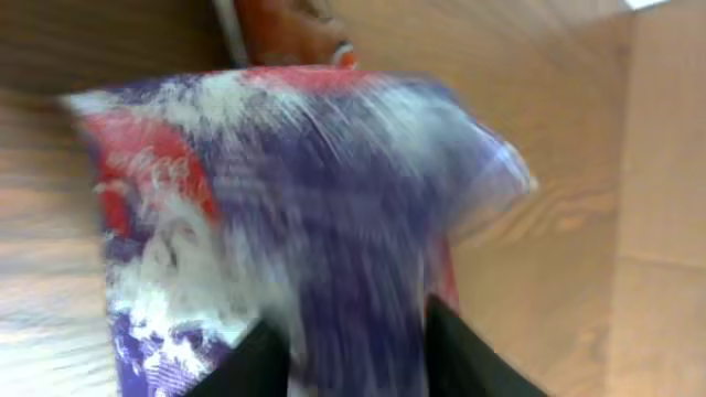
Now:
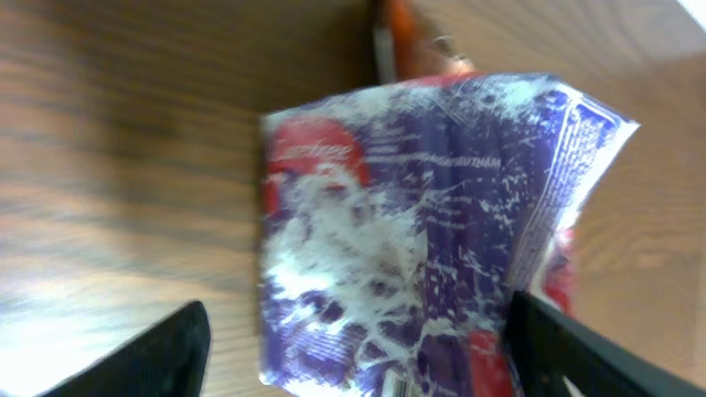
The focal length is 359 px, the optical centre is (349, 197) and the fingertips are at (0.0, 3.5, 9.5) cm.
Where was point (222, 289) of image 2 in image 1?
[55, 325]
